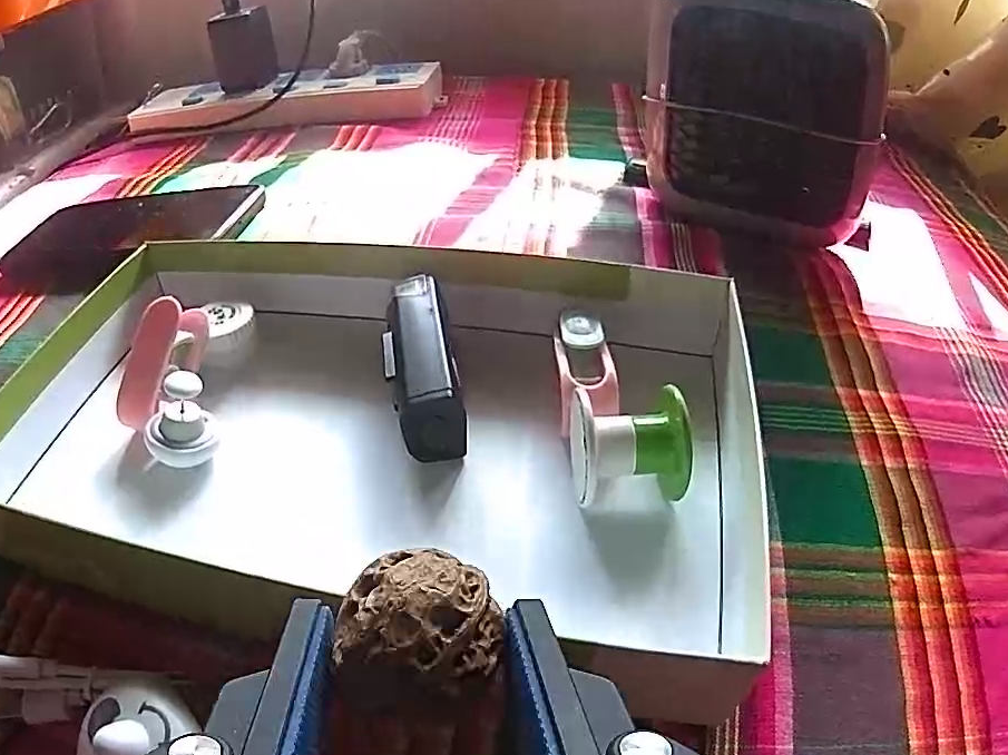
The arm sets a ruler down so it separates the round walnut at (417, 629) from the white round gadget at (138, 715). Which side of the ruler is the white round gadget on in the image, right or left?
Left
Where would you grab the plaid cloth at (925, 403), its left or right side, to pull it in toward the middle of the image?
Left
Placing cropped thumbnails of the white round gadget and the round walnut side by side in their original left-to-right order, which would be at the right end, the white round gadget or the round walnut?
The round walnut
